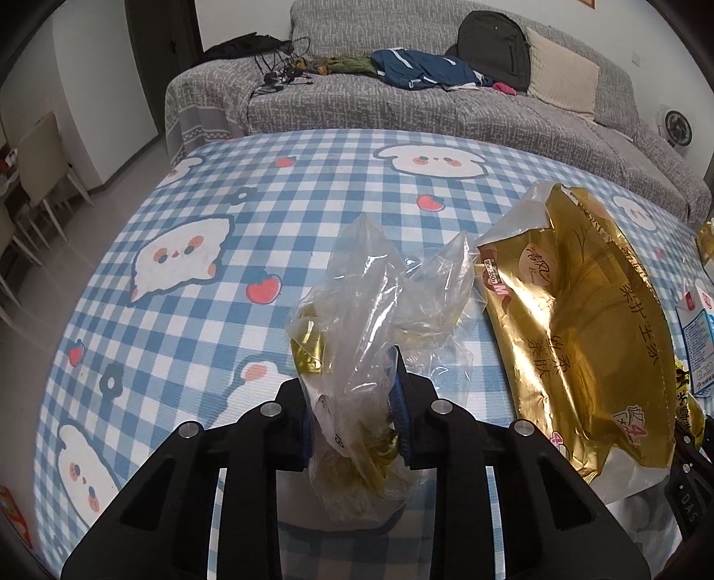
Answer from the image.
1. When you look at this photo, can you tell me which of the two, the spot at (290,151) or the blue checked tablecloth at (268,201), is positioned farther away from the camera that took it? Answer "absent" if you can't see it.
the spot at (290,151)
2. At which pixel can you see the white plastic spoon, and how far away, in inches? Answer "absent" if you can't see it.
absent
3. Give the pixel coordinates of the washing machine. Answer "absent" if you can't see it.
absent
